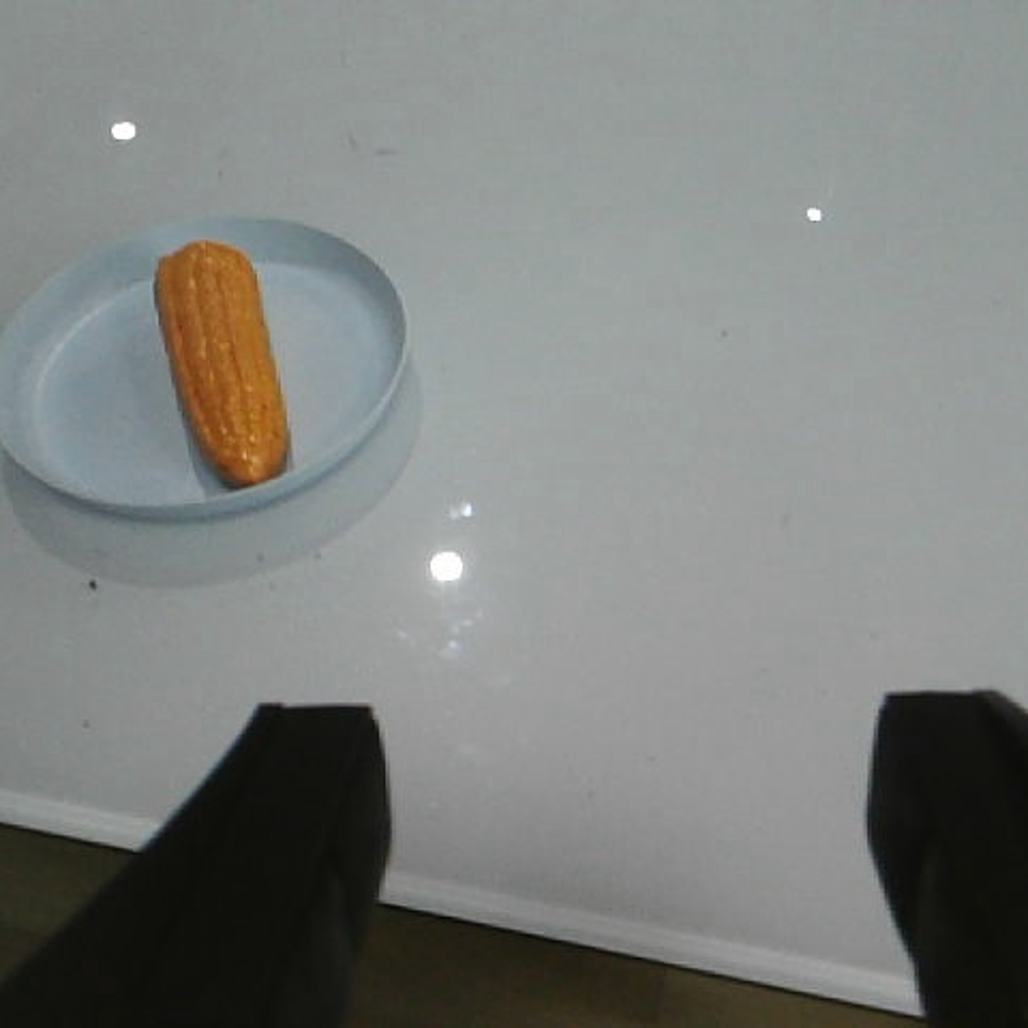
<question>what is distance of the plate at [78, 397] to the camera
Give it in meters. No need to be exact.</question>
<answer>0.49 meters</answer>
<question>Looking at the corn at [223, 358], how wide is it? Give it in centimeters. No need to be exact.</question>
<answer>4 centimeters</answer>
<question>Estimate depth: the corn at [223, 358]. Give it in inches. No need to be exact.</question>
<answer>18 inches</answer>
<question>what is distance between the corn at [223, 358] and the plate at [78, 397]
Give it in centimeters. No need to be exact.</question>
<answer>9 centimeters</answer>
